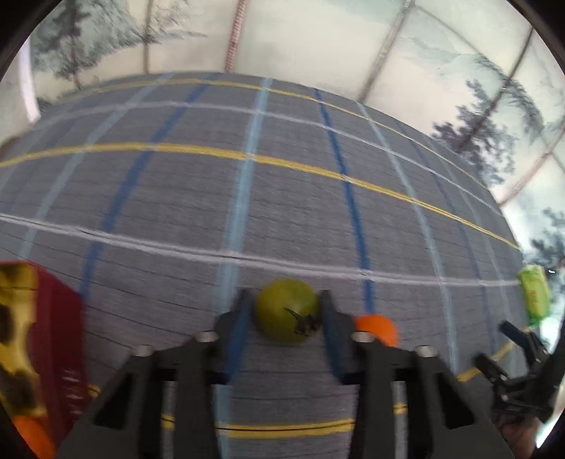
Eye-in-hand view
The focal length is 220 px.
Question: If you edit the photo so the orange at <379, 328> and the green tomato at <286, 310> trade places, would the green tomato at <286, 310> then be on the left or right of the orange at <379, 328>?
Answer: right

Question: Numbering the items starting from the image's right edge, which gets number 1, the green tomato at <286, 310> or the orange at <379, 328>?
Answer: the orange

